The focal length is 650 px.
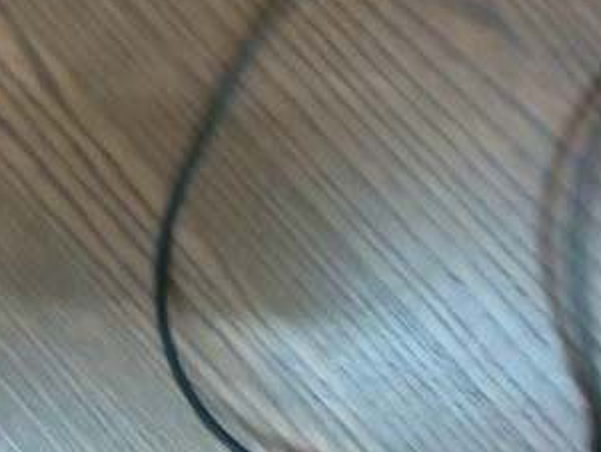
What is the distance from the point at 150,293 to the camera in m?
0.232

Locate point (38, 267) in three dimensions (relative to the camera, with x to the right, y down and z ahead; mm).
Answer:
(-97, 15, 228)

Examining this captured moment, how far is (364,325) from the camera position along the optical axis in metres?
0.239

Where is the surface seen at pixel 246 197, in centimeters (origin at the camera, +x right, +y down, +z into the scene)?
(-2.0, -1.0, 23.2)

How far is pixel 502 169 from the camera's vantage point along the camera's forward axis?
23.8cm

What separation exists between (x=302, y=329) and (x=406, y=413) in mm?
48

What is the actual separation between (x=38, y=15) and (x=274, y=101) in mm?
89

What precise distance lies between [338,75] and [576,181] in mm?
87

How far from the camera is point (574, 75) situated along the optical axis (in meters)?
0.237

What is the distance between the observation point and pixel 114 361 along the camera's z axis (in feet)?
0.762

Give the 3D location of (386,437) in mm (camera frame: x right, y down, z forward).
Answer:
(30, 77, 242)

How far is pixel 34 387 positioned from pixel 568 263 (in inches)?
7.71

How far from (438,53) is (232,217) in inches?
3.44

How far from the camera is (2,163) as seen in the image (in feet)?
0.735

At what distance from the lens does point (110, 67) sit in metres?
0.225

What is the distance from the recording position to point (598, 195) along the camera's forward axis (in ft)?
0.791

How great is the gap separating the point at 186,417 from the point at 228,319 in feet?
0.134

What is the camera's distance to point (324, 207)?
23.4cm
